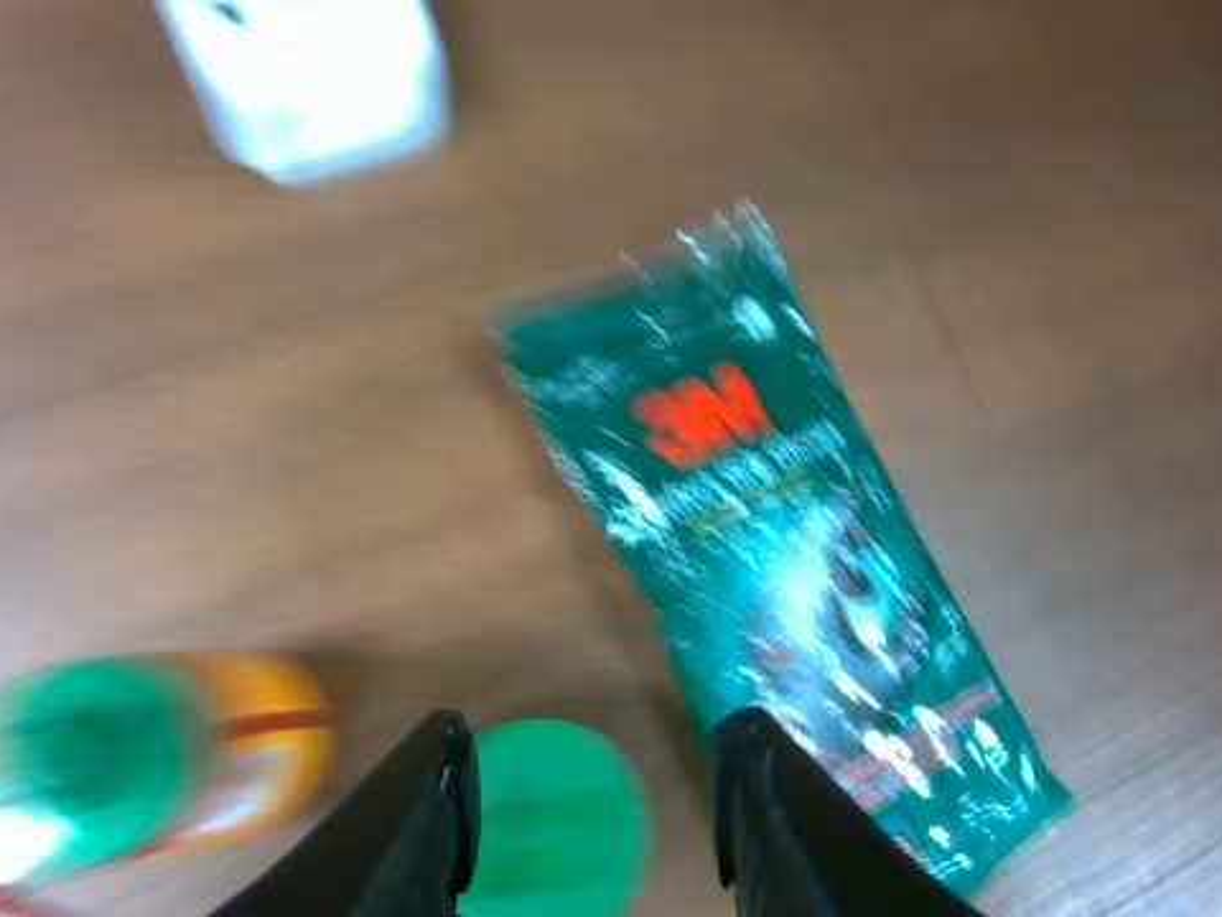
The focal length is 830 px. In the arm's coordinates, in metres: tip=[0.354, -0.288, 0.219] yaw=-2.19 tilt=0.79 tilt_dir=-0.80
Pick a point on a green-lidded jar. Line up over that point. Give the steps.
Green-lidded jar: at (561, 790)
Where the gripper would land: (505, 737)
Gap right in the image: about 0.016 m
Gap up in the image: about -0.014 m
Image right, in the arm's axes = (cos(yaw), sin(yaw)) = (cos(-2.19), sin(-2.19)) = (-0.580, -0.814)
Image up, in the arm's axes = (-sin(yaw), cos(yaw)) = (0.814, -0.580)
Move = gap right * image right + gap up * image up = 0.016 * (-0.580, -0.814) + (-0.014) * (0.814, -0.580) = (-0.021, -0.005) m
New position = tip + move = (0.354, -0.288) + (-0.021, -0.005) = (0.333, -0.293) m
Distance to move = sqrt((-0.021)^2 + (-0.005)^2) = 0.022 m
Lined up to begin with (within 0.02 m)? 0.022 >= 0.02, so no
